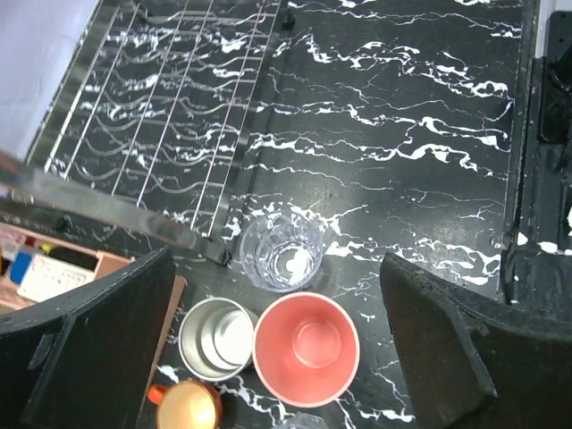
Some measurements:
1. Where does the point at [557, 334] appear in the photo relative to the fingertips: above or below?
below
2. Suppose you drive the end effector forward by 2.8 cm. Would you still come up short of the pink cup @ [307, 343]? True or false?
true
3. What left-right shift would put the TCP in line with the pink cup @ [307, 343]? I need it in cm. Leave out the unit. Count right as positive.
+3.3
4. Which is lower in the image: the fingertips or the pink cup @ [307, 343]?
the pink cup @ [307, 343]
